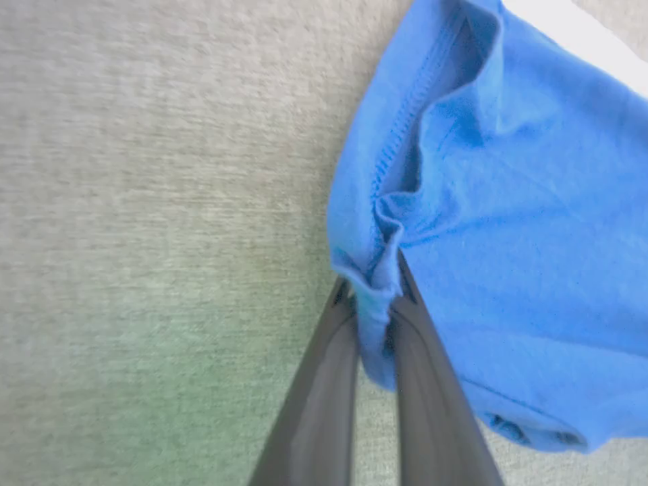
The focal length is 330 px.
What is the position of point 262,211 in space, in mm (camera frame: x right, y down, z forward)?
(-20, -10, 109)

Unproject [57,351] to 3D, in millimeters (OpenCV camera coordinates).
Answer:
(-75, 30, 100)

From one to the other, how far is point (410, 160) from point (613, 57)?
0.424ft

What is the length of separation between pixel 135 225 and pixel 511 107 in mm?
139

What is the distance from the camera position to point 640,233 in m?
0.138

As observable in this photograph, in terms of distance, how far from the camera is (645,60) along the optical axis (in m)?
0.148

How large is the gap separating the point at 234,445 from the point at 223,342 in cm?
3.3

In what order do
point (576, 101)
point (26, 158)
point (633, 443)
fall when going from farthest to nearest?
point (633, 443) > point (576, 101) > point (26, 158)

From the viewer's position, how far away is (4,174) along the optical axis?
0.318 feet

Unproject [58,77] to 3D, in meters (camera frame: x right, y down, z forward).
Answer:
(-0.077, -0.048, 0.099)

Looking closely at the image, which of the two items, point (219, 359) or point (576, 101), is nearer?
point (219, 359)

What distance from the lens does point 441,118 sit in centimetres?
11.2

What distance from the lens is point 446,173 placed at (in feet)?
0.379

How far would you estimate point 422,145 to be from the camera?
110mm

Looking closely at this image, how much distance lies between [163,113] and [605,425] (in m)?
0.217

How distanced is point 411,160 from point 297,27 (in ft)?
0.197

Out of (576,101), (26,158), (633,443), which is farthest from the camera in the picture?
(633,443)

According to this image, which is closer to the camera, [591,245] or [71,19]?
[71,19]

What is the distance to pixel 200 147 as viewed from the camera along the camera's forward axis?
0.347 ft

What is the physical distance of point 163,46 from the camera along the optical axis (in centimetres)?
10.4

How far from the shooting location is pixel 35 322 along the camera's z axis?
0.099m

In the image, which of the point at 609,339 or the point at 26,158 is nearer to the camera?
the point at 26,158

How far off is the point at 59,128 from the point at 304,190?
71 mm
